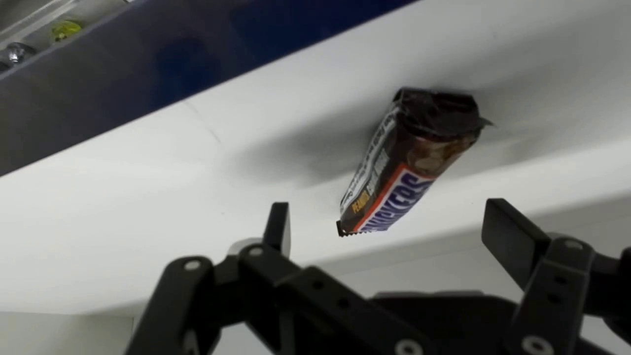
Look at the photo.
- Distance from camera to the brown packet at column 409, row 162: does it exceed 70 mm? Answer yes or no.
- Yes
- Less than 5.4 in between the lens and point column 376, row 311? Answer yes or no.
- Yes
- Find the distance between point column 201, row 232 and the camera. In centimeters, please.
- 23.7 cm from the camera.
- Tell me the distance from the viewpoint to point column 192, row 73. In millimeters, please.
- It's about 123 mm away.
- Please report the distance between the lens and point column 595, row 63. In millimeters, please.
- Somewhere near 130 mm.
